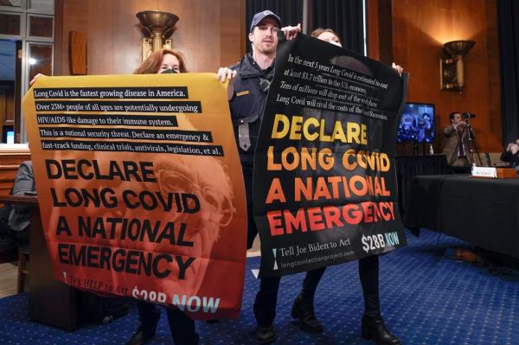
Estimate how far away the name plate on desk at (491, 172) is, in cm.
270.9
